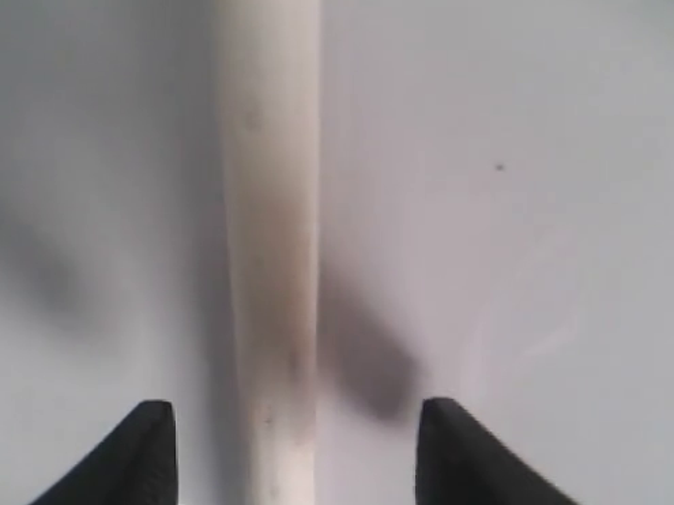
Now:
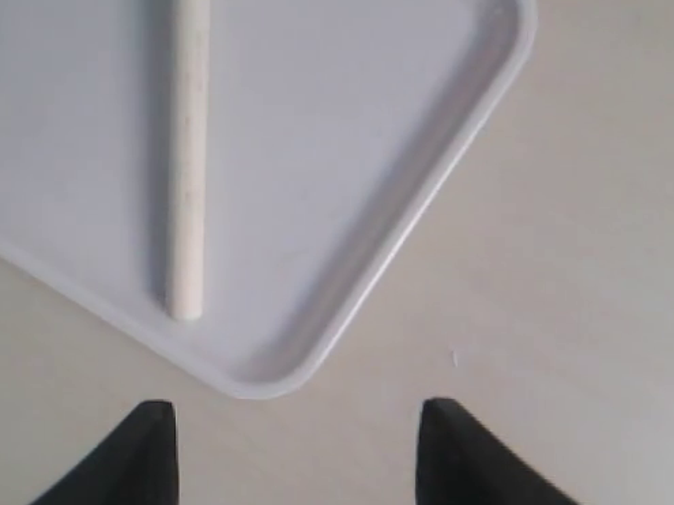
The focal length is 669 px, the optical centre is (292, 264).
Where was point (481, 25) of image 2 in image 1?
out of view
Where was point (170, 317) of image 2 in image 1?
out of view
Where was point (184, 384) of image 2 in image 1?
out of view
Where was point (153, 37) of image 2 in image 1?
[195, 268]
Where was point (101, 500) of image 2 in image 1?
on the gripper
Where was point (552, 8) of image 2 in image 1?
out of view
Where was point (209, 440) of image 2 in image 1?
out of view
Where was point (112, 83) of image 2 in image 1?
[126, 340]
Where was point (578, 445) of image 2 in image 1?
out of view
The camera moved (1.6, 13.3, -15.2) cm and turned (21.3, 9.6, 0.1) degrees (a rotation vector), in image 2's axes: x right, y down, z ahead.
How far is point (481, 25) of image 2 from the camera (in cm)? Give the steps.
Same point in image 1: out of view, so can't triangulate
Depth: about 25.3 cm
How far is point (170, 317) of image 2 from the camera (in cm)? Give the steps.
Same point in image 1: out of view, so can't triangulate
Depth: about 27.0 cm
